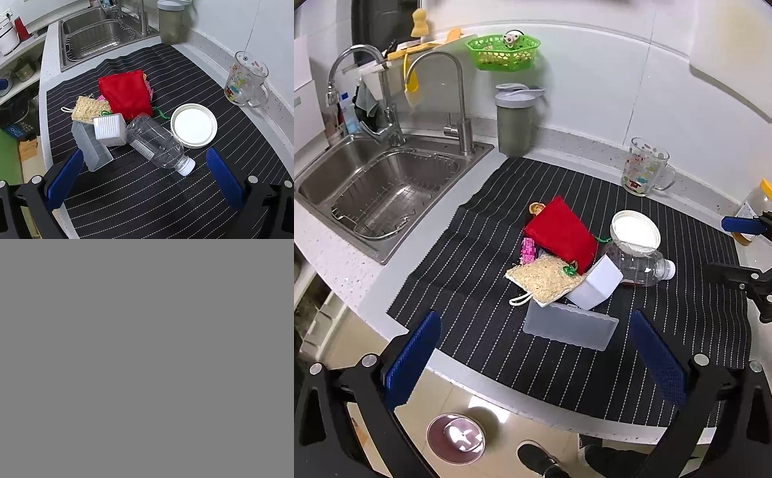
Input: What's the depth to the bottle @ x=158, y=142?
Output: The range from the camera to the bottle @ x=158, y=142 is 231 mm.
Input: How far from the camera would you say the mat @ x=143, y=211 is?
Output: The mat @ x=143, y=211 lies at roughly 219 mm from the camera.
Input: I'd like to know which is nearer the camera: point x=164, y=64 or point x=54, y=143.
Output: Looking at point x=164, y=64 and point x=54, y=143, the camera sits closer to point x=54, y=143.
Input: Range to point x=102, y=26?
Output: From the viewpoint of this photo, point x=102, y=26 is 645 mm away.
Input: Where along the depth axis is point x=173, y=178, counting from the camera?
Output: As far as I can tell, point x=173, y=178 is 246 mm from the camera.
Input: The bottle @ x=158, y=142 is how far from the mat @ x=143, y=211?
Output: The direct distance between the mat @ x=143, y=211 and the bottle @ x=158, y=142 works out to 124 mm.
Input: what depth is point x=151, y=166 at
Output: As far as I can tell, point x=151, y=166 is 260 mm from the camera.
